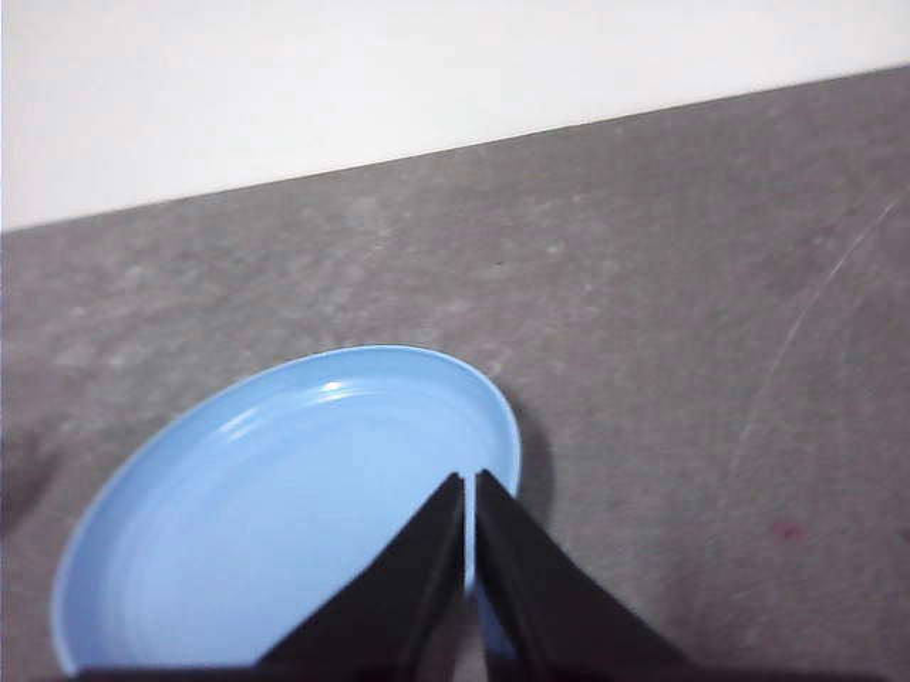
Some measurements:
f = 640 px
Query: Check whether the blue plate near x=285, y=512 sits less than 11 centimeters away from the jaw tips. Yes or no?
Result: No.
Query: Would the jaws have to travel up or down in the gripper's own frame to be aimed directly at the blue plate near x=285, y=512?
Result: Down.
